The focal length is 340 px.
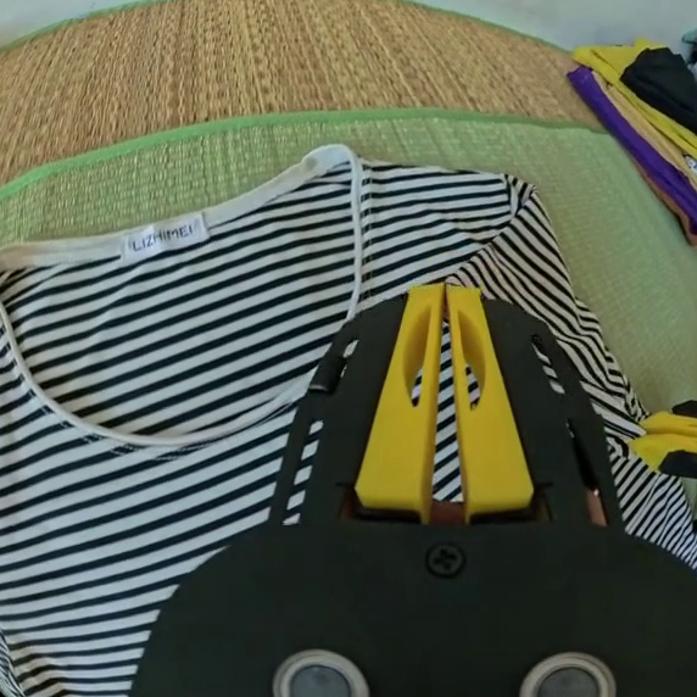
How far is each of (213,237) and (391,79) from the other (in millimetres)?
317

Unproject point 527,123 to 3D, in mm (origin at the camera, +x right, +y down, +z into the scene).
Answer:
(259, -349, 401)

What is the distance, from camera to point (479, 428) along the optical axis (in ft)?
0.241

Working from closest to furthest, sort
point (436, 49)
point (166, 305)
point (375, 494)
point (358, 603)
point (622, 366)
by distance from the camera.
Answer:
point (358, 603)
point (375, 494)
point (166, 305)
point (622, 366)
point (436, 49)

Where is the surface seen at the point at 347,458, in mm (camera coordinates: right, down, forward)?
(-1, 24, 75)

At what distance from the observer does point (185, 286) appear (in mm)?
252

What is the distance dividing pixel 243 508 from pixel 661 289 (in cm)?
60.7

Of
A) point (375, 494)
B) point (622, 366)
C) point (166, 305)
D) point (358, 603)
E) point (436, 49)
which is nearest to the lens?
point (358, 603)

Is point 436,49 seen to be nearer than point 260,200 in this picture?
No

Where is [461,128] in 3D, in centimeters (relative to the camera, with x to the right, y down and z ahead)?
(13.1, -28.1, 36.1)

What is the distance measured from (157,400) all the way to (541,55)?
3.045ft

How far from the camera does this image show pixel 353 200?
29.2 centimetres

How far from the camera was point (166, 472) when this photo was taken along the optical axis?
221mm

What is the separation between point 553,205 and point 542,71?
0.432 metres

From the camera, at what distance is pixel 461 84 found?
15.30 inches

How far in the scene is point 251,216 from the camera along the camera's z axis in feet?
0.897

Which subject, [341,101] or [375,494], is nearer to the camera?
[375,494]

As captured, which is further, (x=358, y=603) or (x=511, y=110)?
(x=511, y=110)

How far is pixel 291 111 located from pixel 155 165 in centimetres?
15.4

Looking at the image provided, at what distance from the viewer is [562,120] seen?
43.3 cm

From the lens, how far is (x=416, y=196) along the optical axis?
1.010ft

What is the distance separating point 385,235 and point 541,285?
0.572ft

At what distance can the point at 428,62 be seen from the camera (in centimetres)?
38.7
